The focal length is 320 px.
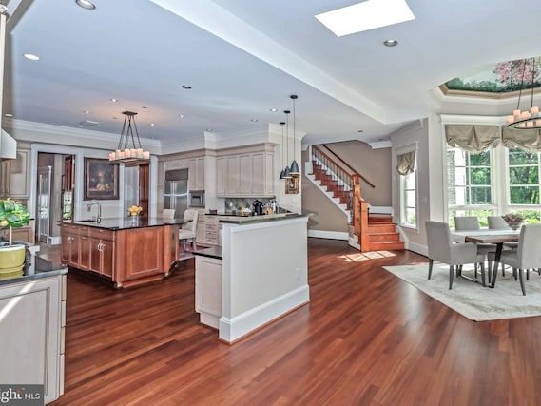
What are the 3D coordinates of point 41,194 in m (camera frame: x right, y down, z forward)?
(-6.52, -0.24, 9.26)

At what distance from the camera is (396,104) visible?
246 inches

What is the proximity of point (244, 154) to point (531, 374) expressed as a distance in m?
6.42

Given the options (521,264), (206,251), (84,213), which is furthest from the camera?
(84,213)

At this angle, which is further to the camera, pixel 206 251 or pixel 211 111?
pixel 211 111

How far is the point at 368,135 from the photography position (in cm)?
809

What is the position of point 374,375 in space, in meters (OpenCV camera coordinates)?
(0.76, 1.26, 2.27)

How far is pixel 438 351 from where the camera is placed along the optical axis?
2.60m

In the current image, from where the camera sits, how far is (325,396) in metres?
2.05

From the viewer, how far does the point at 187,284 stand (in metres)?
4.59

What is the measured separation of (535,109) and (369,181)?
17.8 ft

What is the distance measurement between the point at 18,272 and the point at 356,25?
3.60 meters

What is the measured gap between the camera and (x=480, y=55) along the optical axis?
4.01 metres

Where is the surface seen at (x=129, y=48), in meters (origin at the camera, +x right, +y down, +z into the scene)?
(-1.49, -1.65, 3.41)

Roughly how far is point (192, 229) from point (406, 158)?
5068 mm

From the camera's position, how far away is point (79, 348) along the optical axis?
8.97 ft

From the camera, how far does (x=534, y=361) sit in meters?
2.40

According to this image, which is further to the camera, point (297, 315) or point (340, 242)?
point (340, 242)

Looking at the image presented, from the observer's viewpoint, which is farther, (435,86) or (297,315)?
(435,86)

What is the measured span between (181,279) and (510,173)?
22.6ft

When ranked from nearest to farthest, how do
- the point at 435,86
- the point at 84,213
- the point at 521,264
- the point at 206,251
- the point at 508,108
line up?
the point at 206,251
the point at 521,264
the point at 435,86
the point at 508,108
the point at 84,213

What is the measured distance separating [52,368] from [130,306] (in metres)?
1.91

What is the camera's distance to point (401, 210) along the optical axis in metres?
7.59
